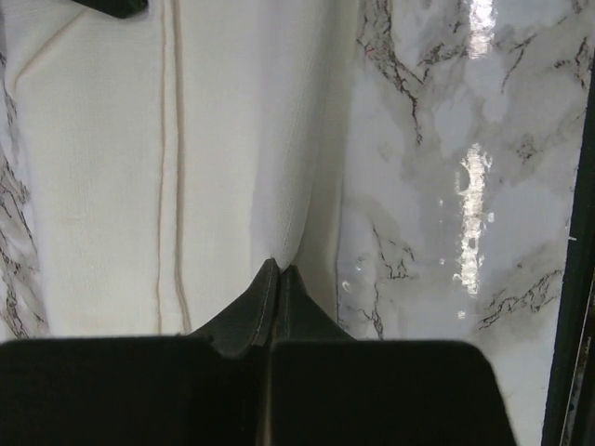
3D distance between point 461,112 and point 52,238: 21.4 centimeters.
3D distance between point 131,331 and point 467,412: 21.1 centimeters.
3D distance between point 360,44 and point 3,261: 23.6 centimeters.
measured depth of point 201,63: 16.0 centimeters.
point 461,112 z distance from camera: 14.5 centimeters.
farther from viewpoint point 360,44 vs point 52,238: Point 52,238.
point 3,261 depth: 21.8 centimeters.
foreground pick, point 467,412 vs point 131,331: Point 467,412.
